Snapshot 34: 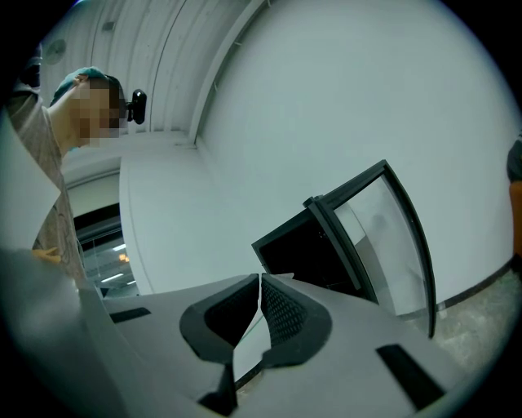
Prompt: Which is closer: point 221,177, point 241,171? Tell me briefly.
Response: Looks like point 241,171.

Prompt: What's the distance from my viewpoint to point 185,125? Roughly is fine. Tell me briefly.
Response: Looks like 1306mm.

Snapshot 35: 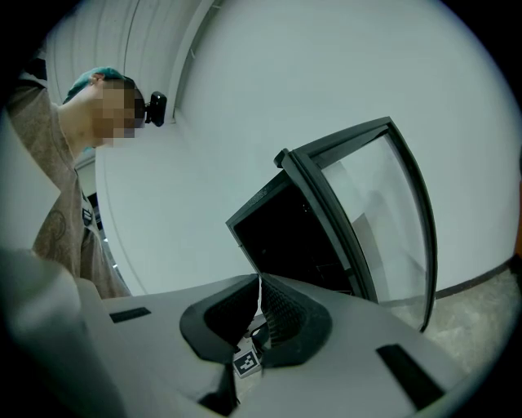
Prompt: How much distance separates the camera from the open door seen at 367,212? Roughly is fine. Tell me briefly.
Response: Approximately 452mm.

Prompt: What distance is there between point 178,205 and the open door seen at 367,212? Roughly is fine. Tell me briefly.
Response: About 1243mm apart.

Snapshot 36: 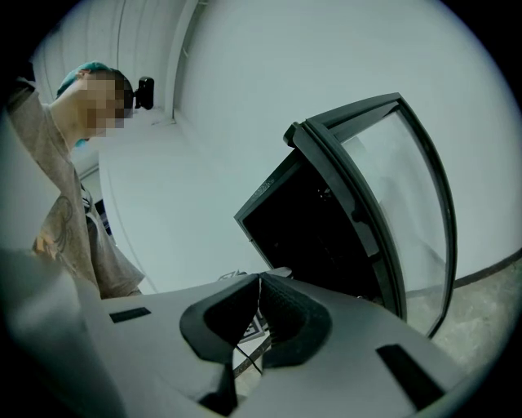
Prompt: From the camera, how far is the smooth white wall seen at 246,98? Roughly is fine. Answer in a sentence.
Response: The depth is 577mm.

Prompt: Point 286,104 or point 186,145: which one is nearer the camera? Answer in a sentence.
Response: Point 286,104 is the nearer one.

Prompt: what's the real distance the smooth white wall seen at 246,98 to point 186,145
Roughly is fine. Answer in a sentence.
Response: I get 899mm.

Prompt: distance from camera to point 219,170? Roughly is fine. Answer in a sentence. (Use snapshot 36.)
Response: It's about 1022mm away.

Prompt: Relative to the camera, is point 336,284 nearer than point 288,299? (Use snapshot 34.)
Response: No.

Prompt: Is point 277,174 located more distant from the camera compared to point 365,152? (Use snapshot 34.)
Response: Yes.

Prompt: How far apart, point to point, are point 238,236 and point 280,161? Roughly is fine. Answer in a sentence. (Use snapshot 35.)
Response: I'd say 338mm.

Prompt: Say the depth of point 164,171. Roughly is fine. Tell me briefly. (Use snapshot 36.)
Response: 917mm.

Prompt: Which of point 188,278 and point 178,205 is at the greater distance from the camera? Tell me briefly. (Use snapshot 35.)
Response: Point 178,205.

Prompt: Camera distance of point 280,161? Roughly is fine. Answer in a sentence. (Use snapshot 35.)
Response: That's 183mm.

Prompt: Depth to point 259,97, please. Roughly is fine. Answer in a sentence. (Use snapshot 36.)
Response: That's 532mm.

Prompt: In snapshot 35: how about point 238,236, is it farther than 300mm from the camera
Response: Yes.

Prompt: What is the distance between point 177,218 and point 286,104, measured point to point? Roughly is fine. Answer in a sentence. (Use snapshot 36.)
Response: It's about 1025mm.

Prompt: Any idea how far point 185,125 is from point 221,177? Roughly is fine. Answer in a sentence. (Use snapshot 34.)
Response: My estimate is 993mm.

